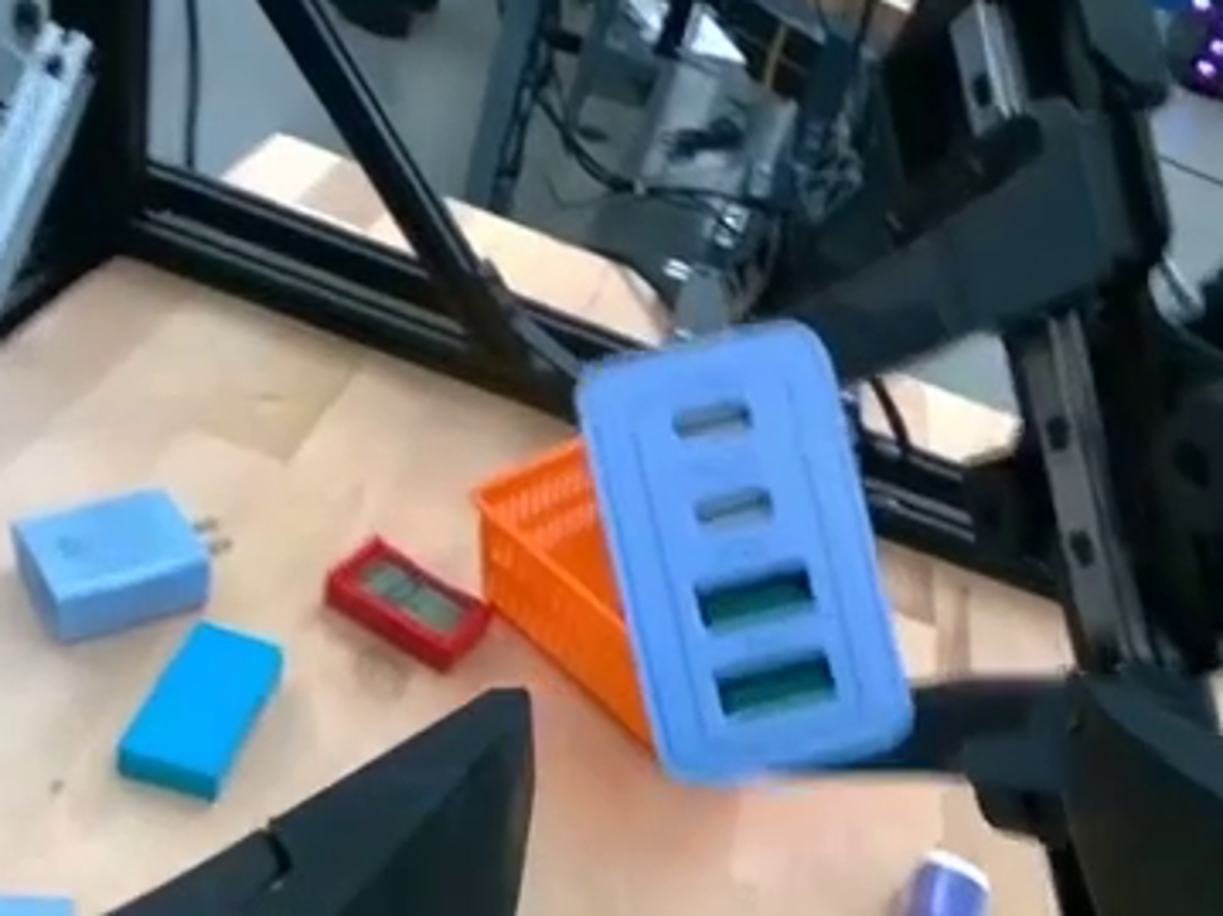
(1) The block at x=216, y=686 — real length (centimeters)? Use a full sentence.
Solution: The estimate for the length of the block at x=216, y=686 is 6.2 cm.
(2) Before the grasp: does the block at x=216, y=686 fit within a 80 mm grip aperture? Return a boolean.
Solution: True
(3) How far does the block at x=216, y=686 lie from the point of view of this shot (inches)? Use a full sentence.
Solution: From where the picture was taken, the block at x=216, y=686 is about 15.5 in away.
